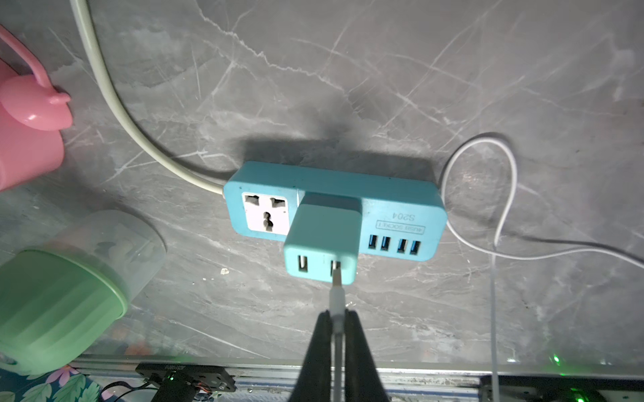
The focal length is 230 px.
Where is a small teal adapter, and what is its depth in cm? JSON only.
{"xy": [309, 204], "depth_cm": 14.3}
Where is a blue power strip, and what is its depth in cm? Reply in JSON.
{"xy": [403, 211], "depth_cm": 15.1}
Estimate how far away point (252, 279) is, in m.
0.265
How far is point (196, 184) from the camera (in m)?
0.198
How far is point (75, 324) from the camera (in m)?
0.177
